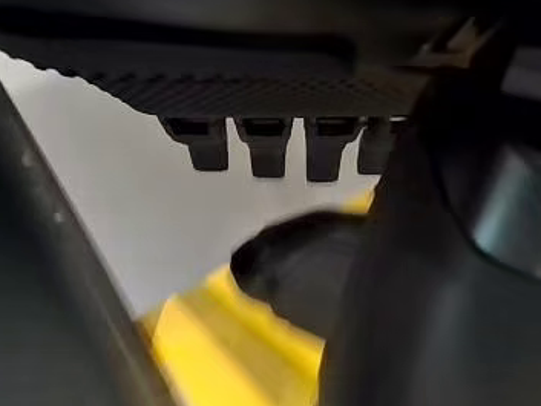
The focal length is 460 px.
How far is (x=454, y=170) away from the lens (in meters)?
0.06

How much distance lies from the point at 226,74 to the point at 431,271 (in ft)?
0.14

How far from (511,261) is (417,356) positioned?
20mm

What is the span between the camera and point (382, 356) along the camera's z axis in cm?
7.2

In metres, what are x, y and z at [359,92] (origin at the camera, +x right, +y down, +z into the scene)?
(0.015, -0.018, 0.075)

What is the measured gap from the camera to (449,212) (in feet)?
0.20

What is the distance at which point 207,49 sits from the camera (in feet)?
0.21

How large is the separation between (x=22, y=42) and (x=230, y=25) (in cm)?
3.0

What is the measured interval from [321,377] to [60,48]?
0.07 meters

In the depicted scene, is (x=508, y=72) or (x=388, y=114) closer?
(x=508, y=72)

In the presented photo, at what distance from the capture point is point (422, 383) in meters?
0.07

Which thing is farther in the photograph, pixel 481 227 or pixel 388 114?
pixel 388 114

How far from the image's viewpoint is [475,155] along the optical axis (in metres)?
0.06

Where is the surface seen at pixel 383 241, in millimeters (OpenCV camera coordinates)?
(19, 7, 74)

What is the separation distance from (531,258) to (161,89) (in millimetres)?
63

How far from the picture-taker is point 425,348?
67 mm

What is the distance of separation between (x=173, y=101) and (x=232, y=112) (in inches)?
0.45

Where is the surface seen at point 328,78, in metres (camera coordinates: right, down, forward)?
(0.009, -0.019, 0.071)

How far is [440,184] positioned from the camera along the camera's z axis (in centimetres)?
6.3

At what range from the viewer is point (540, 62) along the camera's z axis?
5.5 cm
